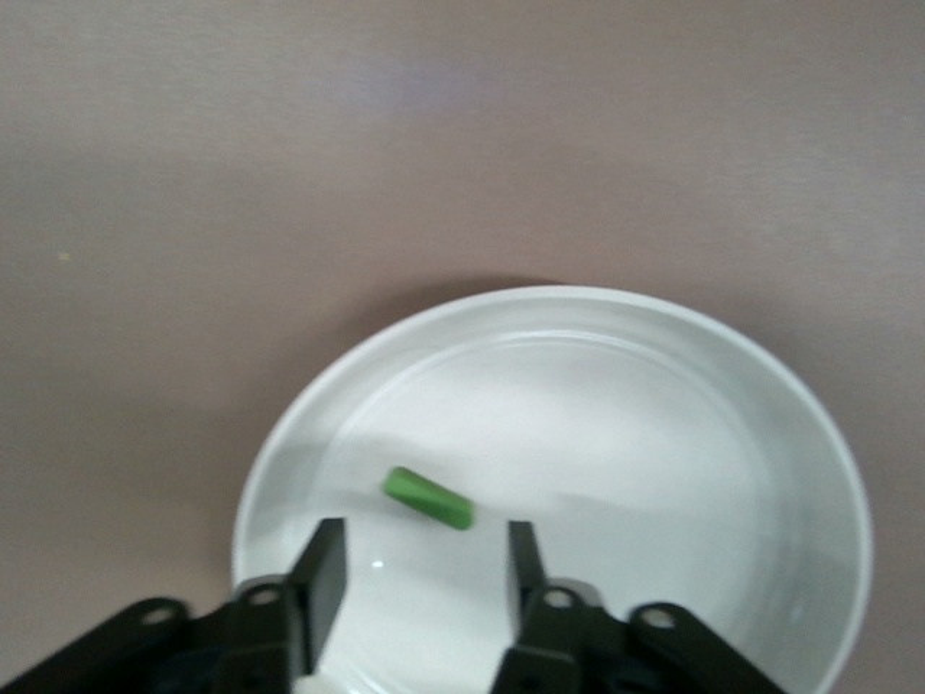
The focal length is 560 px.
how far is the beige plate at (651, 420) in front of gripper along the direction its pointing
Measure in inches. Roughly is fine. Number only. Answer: 1
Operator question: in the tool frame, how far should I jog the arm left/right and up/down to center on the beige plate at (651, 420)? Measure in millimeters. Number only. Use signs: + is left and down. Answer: [-72, -34]
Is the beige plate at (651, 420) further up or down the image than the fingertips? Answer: up
